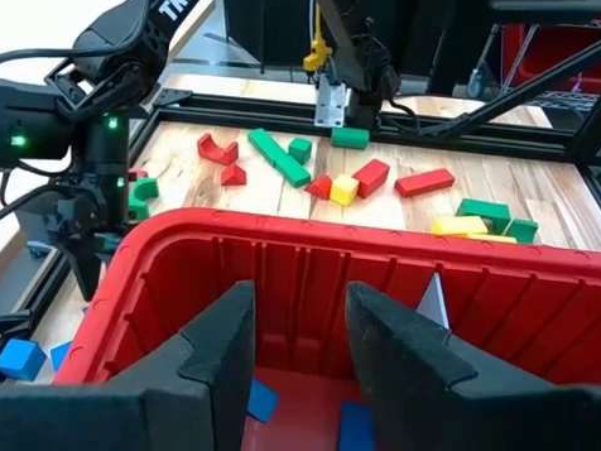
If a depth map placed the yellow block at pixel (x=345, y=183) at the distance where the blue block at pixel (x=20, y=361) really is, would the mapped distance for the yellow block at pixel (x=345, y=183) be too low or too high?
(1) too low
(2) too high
1
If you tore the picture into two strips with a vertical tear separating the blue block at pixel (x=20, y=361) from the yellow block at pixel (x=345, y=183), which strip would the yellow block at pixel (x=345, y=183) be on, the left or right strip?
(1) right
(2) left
1
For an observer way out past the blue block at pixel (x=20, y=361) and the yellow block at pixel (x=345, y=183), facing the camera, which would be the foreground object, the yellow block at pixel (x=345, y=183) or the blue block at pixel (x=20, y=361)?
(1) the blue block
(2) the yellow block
2
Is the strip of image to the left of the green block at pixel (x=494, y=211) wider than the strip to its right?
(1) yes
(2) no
1
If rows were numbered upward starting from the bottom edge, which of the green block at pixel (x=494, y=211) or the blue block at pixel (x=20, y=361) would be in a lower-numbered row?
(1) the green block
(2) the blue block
2
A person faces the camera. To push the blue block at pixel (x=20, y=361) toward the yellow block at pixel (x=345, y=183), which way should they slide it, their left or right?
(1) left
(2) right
1
